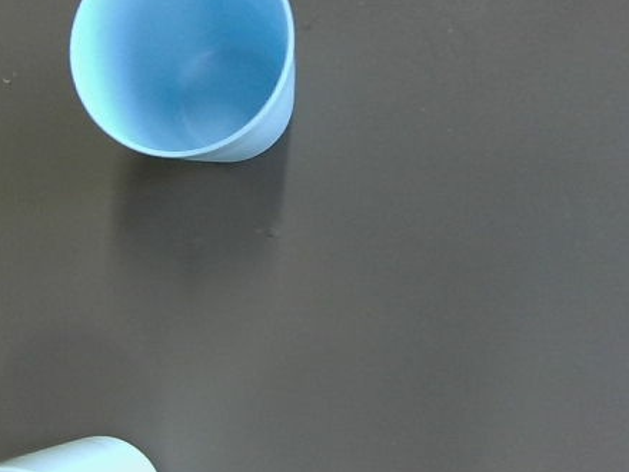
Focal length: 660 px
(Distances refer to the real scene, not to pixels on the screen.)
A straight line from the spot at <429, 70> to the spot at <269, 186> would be 8.6 cm long.
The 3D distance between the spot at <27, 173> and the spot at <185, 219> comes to 8.1 cm.
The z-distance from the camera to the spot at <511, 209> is 28.3 cm.
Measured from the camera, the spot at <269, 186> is 29.4 cm away.
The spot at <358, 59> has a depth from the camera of 29.2 cm.
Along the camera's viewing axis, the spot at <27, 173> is 30.5 cm out.
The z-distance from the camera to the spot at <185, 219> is 29.7 cm.
